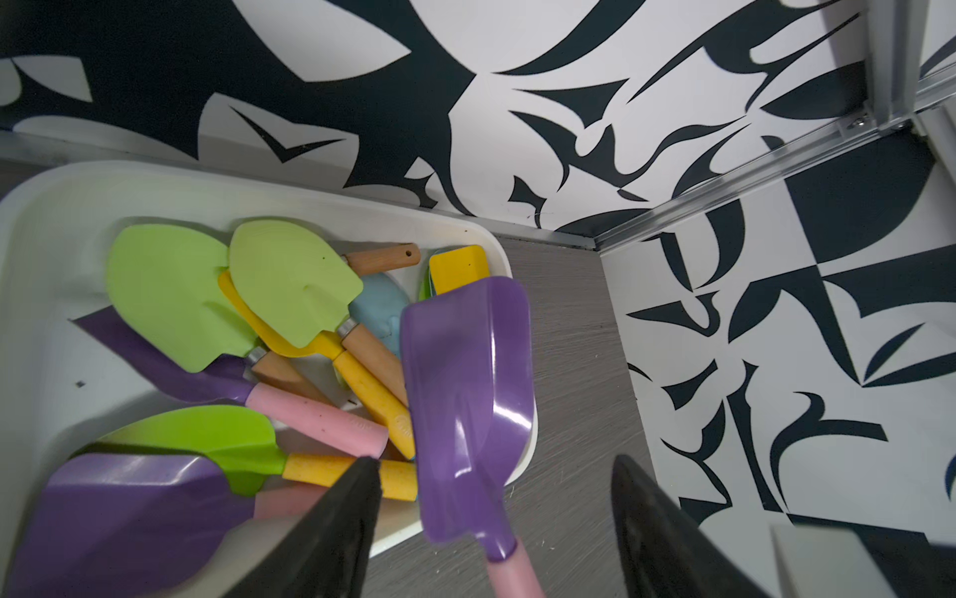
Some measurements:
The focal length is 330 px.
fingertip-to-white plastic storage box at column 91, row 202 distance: 272 mm
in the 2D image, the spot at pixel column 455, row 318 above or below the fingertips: above
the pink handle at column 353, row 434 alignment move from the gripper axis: left by 98 mm; down by 112 mm
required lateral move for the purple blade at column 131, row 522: left
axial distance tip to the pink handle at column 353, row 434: 110 mm
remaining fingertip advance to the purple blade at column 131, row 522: 54 mm
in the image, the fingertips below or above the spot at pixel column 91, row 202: below
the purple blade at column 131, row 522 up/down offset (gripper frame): down by 113 mm
